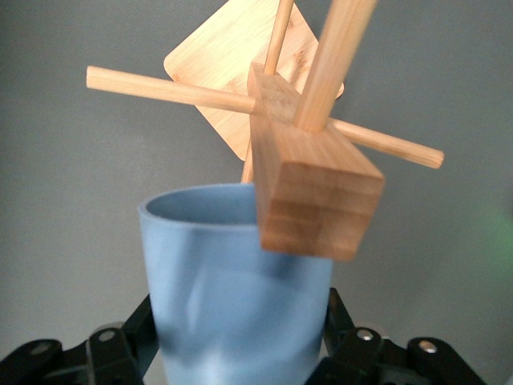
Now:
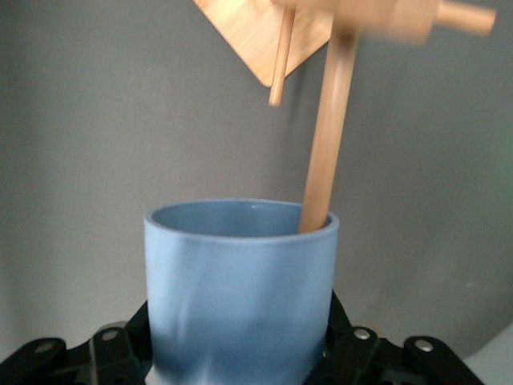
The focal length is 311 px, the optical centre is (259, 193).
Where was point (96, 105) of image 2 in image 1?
[71, 170]
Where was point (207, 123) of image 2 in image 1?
hidden
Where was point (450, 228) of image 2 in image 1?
[425, 299]
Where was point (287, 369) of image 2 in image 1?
moved
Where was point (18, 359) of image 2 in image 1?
on the gripper
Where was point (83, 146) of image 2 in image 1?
[55, 208]
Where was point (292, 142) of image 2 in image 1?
hidden
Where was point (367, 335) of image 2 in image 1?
on the gripper
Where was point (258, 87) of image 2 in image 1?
[235, 161]
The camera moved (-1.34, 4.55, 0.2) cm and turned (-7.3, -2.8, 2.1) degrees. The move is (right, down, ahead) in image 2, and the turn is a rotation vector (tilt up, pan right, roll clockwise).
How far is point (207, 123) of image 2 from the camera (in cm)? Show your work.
In image 1: hidden, so can't triangulate
Depth ≈ 44.4 cm
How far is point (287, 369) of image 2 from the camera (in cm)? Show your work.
In image 1: it moved, so can't triangulate
Depth ≈ 10.6 cm
